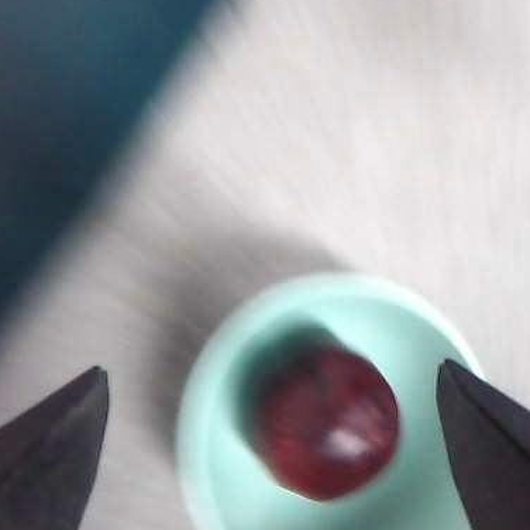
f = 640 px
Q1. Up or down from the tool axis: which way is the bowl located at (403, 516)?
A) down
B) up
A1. A)

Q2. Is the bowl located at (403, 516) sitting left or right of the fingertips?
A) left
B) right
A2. B)

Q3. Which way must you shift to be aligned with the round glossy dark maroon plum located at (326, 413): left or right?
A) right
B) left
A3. A)

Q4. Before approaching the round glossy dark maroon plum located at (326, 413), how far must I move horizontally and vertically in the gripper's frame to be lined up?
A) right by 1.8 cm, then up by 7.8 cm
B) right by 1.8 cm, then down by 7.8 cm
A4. B)

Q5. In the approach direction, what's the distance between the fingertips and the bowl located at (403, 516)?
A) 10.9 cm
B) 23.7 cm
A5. A)

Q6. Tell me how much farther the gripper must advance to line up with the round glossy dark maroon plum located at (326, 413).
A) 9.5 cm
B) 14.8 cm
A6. A)

